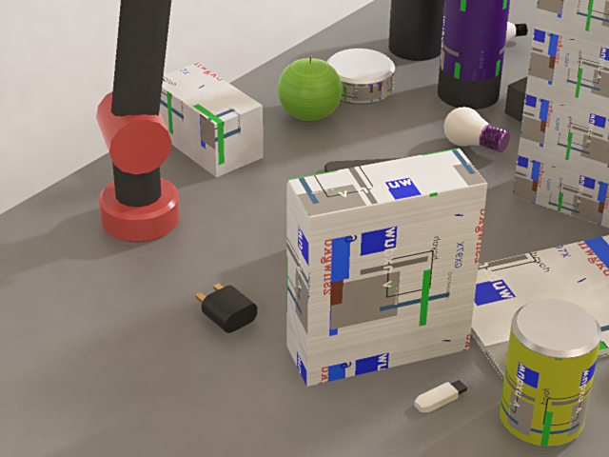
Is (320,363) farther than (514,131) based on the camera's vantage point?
No

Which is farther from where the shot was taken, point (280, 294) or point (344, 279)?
point (280, 294)

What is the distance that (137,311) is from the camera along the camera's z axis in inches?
49.31

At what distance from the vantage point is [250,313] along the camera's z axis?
1233 mm

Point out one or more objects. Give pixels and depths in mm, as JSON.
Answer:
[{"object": "plug", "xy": [227, 307], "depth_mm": 1221}, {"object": "bulb", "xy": [474, 130], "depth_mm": 1467}]

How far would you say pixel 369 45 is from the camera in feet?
5.56

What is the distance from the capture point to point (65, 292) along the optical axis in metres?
1.27

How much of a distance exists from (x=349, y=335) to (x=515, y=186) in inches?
13.74

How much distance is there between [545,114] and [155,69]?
1.329 feet

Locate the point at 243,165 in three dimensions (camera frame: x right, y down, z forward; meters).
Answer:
(-0.069, -0.071, 1.458)

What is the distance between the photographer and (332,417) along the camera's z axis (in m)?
1.14

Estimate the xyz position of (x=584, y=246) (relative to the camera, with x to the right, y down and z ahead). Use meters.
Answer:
(0.288, 0.018, 1.330)

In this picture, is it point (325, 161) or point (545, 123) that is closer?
point (545, 123)

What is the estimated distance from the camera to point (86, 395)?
45.59 inches

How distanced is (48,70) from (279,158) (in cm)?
31.8

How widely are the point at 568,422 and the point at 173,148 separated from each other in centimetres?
60.1

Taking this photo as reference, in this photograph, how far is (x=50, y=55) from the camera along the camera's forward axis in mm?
1564

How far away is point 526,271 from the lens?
129.4 centimetres
